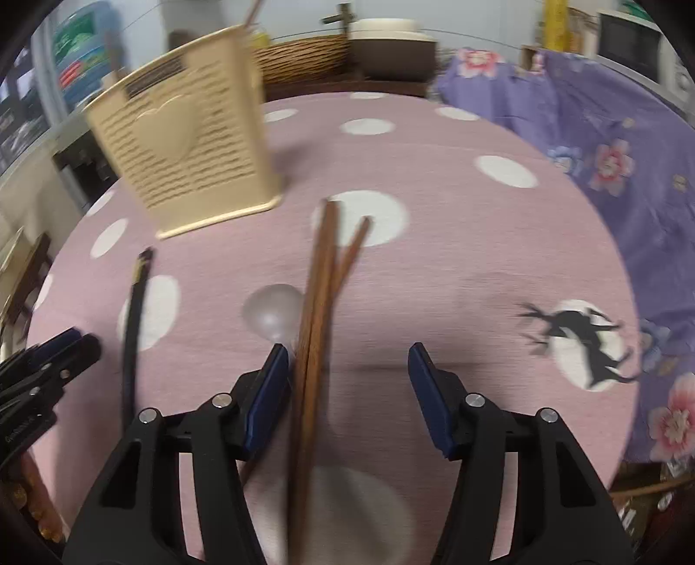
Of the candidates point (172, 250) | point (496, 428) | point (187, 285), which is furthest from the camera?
point (172, 250)

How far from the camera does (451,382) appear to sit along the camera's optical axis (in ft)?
0.291

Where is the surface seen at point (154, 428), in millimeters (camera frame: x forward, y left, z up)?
(56, 59, -45)

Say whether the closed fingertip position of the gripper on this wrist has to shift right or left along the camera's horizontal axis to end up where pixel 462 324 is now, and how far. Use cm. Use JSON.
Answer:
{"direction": "right", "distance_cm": 6.3}

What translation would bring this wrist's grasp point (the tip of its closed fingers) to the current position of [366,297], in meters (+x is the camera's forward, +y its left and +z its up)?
(0.027, -0.009, 0.027)

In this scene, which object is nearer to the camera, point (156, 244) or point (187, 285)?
point (187, 285)

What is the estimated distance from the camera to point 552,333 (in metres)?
0.127

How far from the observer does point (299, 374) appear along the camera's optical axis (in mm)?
127

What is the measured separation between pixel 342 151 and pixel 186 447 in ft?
0.977

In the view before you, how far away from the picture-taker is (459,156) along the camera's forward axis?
259 millimetres

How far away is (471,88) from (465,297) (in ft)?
2.128

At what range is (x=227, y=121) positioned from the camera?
0.484ft

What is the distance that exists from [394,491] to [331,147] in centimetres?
32.0

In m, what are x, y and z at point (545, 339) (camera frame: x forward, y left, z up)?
(0.126, -0.119, -0.035)

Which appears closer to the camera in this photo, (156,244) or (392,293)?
(392,293)

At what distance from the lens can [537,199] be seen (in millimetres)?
207

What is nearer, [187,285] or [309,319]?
[309,319]

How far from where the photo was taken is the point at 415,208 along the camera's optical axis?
0.668ft

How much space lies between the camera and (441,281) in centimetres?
15.9

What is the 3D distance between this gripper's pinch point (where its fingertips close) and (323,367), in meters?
0.016

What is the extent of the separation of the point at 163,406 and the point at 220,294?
0.278ft

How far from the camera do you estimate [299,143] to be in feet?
0.994

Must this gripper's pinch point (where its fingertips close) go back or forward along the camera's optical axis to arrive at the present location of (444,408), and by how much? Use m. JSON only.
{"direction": "back", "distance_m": 0.054}

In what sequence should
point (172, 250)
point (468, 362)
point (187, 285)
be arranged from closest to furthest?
point (468, 362) → point (187, 285) → point (172, 250)

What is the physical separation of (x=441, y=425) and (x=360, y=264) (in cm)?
11.7

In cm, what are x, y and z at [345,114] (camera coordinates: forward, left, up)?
(36.5, 0.5, 26.3)

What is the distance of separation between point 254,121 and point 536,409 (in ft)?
0.822
